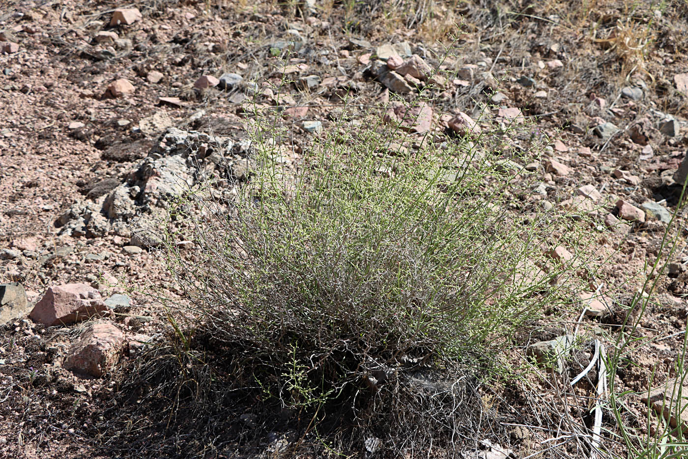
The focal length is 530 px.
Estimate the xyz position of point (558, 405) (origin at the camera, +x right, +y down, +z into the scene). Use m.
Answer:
(0.97, 0.80, 2.39)

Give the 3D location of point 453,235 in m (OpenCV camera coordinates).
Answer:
(0.46, 0.03, 2.24)

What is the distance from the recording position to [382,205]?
2.17 m

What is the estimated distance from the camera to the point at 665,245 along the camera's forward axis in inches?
126

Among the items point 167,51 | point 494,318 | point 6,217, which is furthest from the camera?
point 167,51

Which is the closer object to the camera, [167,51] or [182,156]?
[182,156]

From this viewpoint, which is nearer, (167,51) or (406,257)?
(406,257)

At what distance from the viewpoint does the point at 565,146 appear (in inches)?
156

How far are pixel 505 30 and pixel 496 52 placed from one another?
0.32 meters

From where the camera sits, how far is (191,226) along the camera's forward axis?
2.95 meters

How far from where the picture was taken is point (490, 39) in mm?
4766

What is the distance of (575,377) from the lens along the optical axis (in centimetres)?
246

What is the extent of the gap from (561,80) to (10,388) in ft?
14.2

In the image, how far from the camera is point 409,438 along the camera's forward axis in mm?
2162

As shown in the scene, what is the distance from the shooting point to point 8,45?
14.2 ft

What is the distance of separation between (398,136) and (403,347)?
1355mm

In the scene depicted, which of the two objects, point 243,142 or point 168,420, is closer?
point 168,420

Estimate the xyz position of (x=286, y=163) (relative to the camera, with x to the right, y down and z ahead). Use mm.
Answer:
(-350, -399, 3201)

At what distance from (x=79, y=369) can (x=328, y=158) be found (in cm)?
148

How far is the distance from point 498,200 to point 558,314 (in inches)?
31.4

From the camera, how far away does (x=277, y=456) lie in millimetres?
2084

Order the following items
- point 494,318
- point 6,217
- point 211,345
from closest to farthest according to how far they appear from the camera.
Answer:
point 494,318 → point 211,345 → point 6,217

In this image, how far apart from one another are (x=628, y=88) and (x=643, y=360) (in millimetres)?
2700
